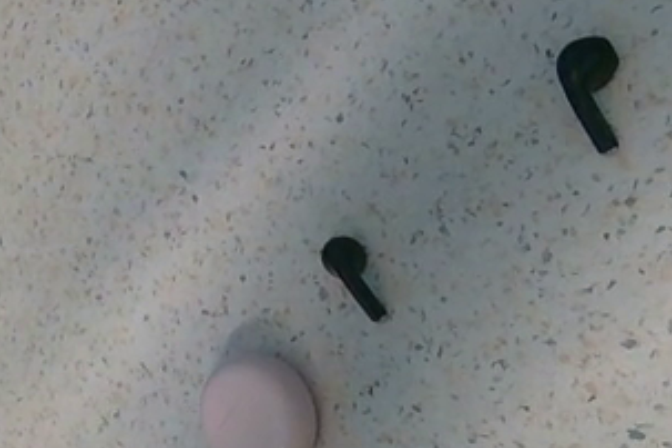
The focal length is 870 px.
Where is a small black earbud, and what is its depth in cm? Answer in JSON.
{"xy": [591, 60], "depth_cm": 24.1}
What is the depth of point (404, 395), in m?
0.300
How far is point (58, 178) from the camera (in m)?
0.412
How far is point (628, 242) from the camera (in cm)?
24.7
